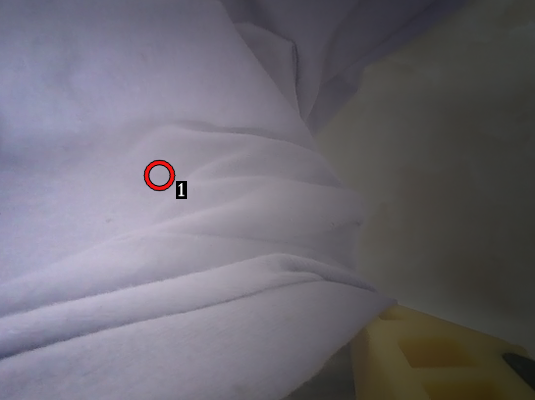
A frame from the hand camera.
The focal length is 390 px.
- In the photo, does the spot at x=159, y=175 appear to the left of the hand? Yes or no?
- Yes
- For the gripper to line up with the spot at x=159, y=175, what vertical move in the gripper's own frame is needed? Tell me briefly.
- About 0.015 m up.
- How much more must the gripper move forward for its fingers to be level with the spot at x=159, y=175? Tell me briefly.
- 0.045 m more.
